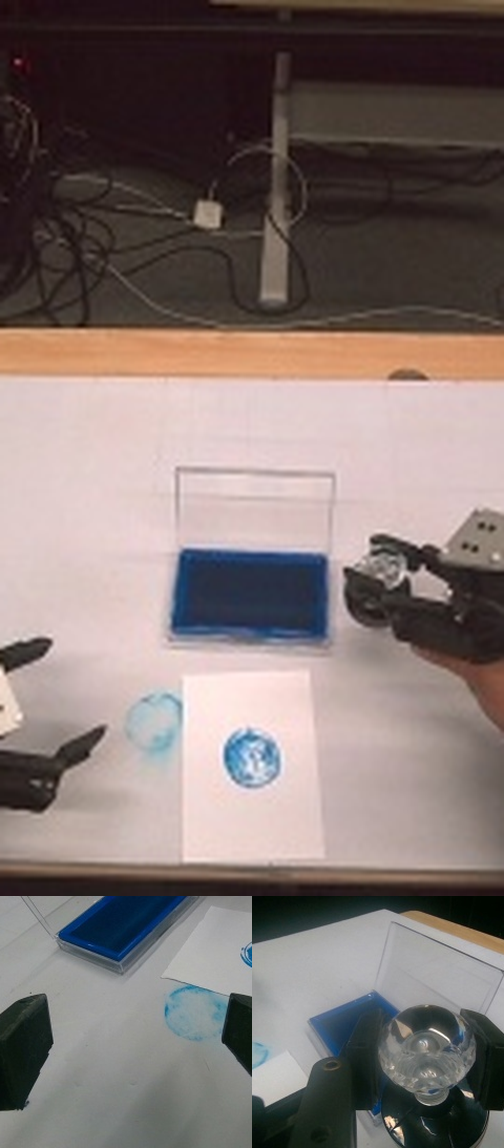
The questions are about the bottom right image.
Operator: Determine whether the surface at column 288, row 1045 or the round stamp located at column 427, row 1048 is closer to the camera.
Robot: The round stamp located at column 427, row 1048
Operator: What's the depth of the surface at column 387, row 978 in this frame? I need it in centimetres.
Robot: Approx. 26.3 centimetres
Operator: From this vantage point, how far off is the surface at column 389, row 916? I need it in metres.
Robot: Approx. 0.536 metres
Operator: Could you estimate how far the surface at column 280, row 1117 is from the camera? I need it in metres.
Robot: Approx. 0.067 metres
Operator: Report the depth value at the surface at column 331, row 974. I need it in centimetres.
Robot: Approx. 35.5 centimetres
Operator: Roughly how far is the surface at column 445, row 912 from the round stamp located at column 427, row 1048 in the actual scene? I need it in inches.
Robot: Approx. 58.3 inches
